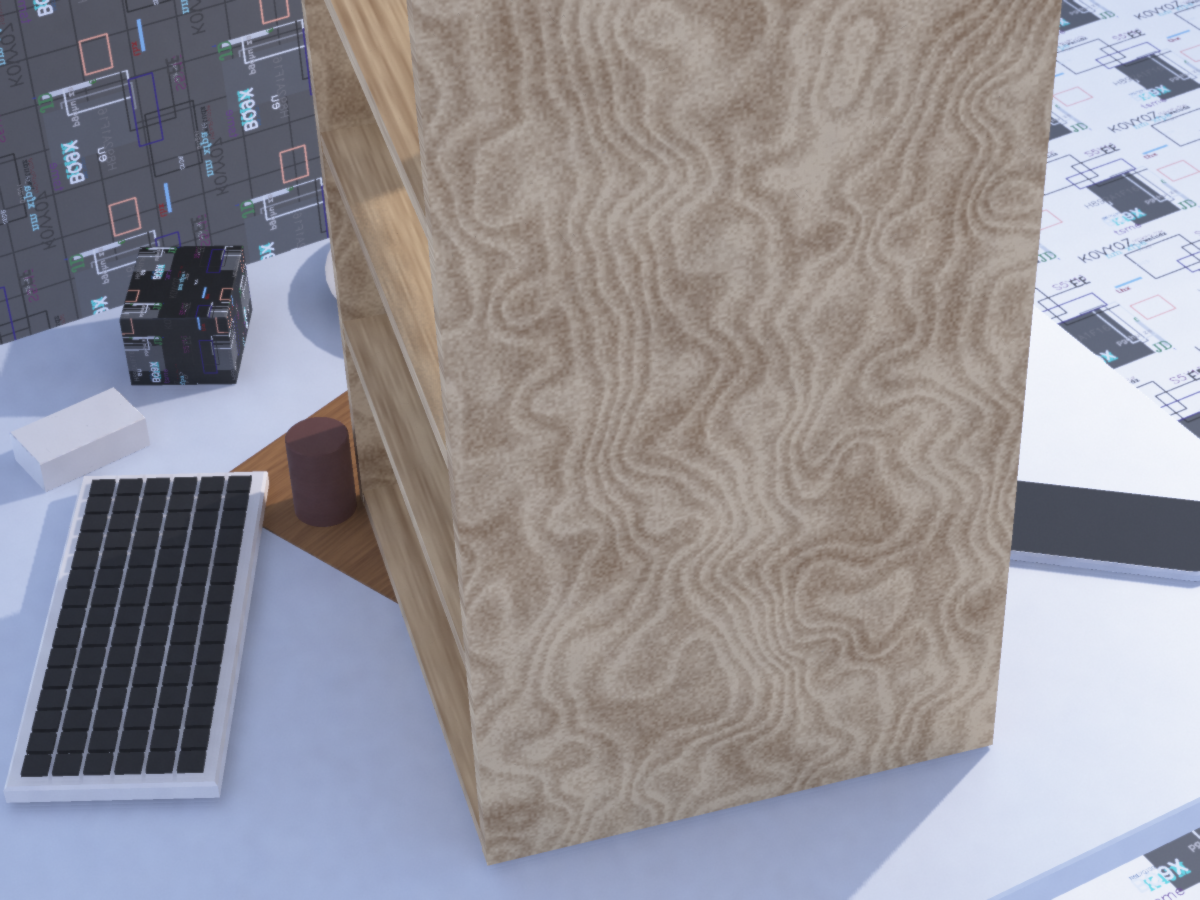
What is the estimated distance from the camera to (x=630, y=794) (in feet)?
4.843

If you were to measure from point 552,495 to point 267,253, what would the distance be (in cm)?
93.6

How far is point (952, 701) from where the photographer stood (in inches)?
59.35

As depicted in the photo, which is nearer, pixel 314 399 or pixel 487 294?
pixel 487 294

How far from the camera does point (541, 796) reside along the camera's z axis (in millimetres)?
1456

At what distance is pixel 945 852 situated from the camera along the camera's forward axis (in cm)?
147.7

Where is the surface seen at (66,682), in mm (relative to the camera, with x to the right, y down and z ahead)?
(-337, 147, 1587)

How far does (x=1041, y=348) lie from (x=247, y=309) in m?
0.597

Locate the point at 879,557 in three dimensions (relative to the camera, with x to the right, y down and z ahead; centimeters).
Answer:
(15.7, 6.1, 141.7)

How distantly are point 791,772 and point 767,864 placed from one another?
6.1 cm

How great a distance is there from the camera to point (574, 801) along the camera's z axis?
4.810 feet

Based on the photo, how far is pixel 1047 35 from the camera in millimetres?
1233

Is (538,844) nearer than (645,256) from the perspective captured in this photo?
No

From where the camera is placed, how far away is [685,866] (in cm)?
147.5

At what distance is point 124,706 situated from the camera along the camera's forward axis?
5.159 ft

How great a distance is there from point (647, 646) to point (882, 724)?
179 mm

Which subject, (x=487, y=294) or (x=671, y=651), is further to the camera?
(x=671, y=651)
